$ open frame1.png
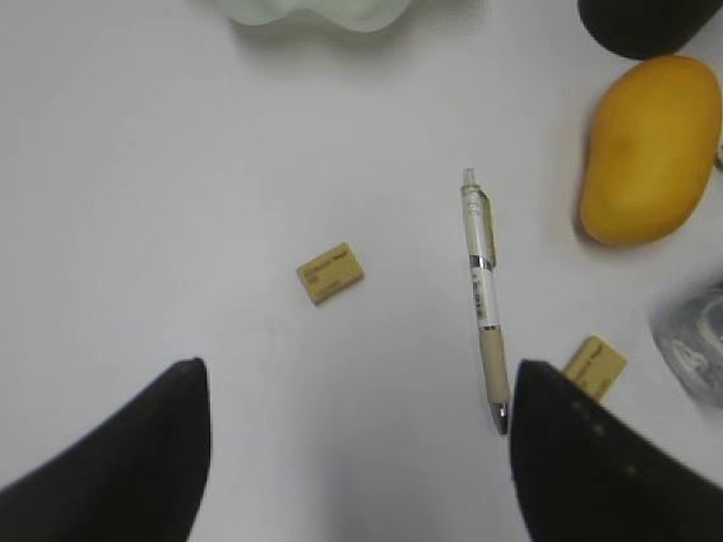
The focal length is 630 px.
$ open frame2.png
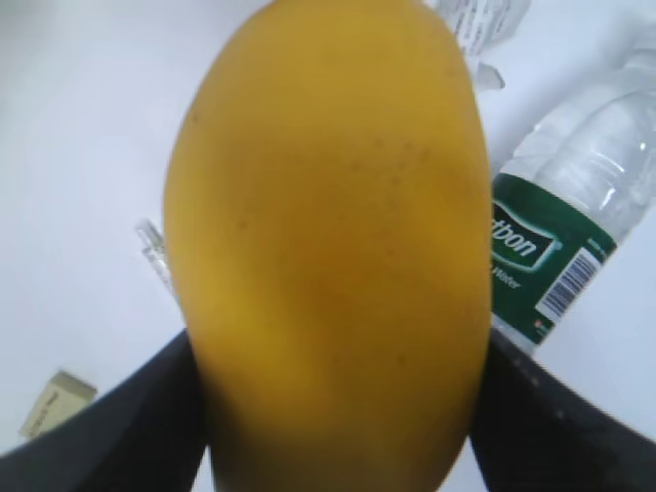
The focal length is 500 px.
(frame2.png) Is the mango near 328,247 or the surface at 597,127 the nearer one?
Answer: the mango near 328,247
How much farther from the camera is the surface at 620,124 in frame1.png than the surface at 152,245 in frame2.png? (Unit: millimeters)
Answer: 94 mm
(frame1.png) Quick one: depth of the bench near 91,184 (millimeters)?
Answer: about 353 mm
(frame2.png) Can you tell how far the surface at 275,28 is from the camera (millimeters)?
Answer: about 83 mm
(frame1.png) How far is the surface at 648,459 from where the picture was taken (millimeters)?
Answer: about 86 mm
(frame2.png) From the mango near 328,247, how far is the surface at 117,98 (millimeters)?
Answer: about 195 mm
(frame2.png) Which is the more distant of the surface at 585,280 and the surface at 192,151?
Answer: the surface at 585,280
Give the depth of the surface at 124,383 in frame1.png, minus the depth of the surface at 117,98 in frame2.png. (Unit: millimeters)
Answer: 95 mm
